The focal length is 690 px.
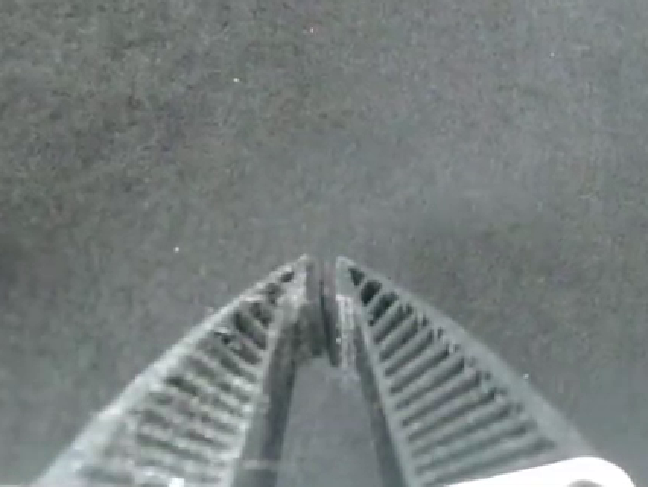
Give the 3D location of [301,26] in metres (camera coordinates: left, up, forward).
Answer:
(0.006, 0.056, 0.176)

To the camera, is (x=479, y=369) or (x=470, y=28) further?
(x=470, y=28)

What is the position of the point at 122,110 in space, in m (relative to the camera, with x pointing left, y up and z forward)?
(0.049, 0.033, 0.171)

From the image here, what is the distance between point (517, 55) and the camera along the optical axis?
17.9cm

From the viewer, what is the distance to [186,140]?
171 millimetres

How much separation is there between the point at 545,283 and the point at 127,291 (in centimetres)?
10.3

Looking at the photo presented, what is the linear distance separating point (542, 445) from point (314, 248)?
9.0 centimetres

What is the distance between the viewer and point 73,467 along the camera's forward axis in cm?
9.2

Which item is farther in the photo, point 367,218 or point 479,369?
point 367,218

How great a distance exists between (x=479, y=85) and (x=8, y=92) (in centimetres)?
11.7

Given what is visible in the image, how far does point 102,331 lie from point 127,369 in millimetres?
10

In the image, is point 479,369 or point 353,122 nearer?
point 479,369

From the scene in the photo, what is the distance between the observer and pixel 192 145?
17.1 cm

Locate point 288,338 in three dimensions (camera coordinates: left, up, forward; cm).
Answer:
(0.6, -1.6, 11.8)

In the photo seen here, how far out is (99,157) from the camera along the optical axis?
17.0 centimetres

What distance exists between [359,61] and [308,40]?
14mm

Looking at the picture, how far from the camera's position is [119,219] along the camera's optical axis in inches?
6.64

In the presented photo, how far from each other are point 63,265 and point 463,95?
107 millimetres

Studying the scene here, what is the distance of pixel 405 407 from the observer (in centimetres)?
9.9

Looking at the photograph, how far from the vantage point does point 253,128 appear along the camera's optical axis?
0.17 meters

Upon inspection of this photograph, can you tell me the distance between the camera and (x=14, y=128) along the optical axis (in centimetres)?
16.9
